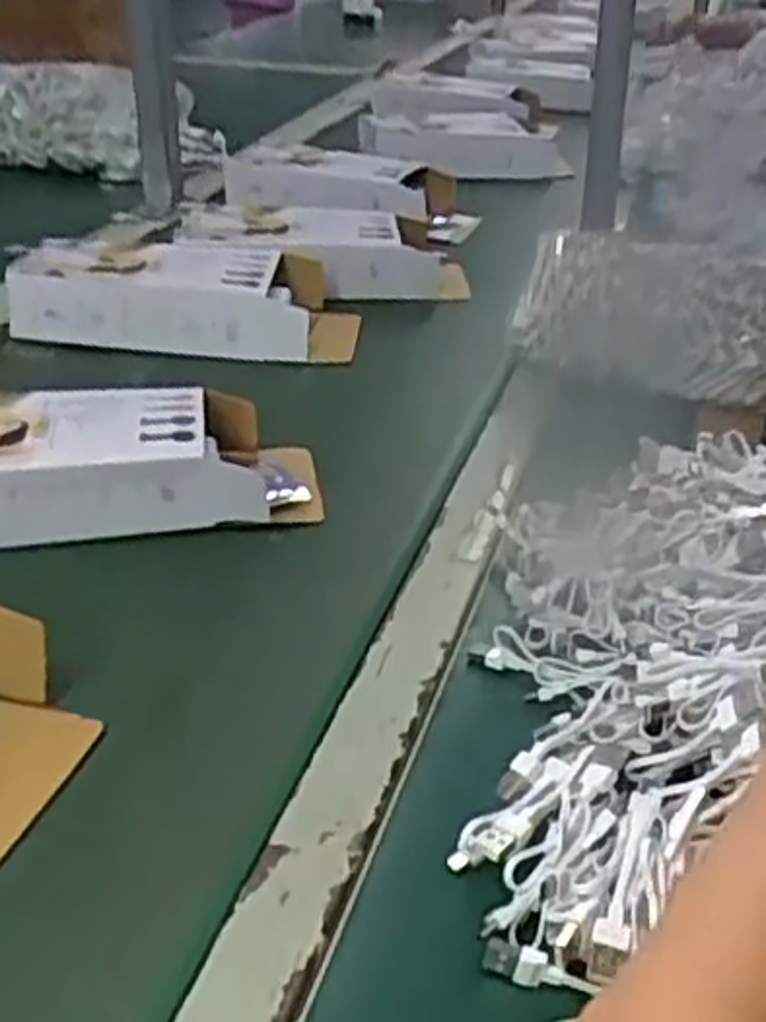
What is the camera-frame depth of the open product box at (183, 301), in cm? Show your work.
Edges: (6, 288), (360, 317)
True span across the line of sight ≈ 28.4 cm
Apparent span = √((360 - 6)² + (317 - 288)²) = 355 px
Focal length ≈ 1120 px
Depth = focal length × true span / apparent span = 1120 × 28.4 / 355 = 89.6 cm
